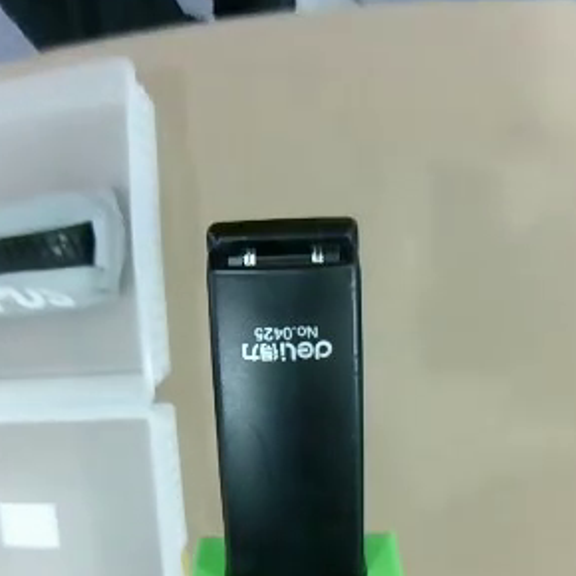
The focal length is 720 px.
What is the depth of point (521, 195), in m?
0.451
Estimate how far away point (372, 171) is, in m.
0.462
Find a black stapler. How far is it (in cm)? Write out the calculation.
Pixel: (283, 465)
Edges: (222, 487), (362, 483)
Span in the image = sqrt((362 - 222)^2 + (487 - 483)^2) = 140 px
Actual span ≈ 2.4 cm
Distance from the camera = focal length * actual span / span in the image = 720 * 2.4 / 140 = 12.3 cm
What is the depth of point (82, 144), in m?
0.479
